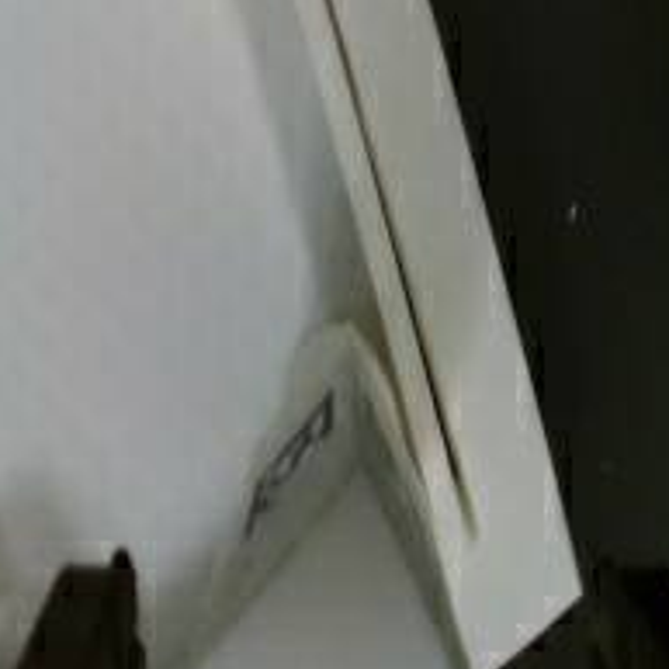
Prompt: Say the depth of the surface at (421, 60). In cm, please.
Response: 13.3 centimetres

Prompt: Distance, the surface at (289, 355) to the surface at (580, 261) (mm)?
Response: 88 millimetres

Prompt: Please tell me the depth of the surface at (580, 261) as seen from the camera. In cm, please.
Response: 16.4 centimetres

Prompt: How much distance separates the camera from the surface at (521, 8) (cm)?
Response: 15.8 centimetres

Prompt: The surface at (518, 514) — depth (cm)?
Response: 14.1 centimetres

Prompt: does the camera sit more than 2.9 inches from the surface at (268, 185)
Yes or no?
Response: yes

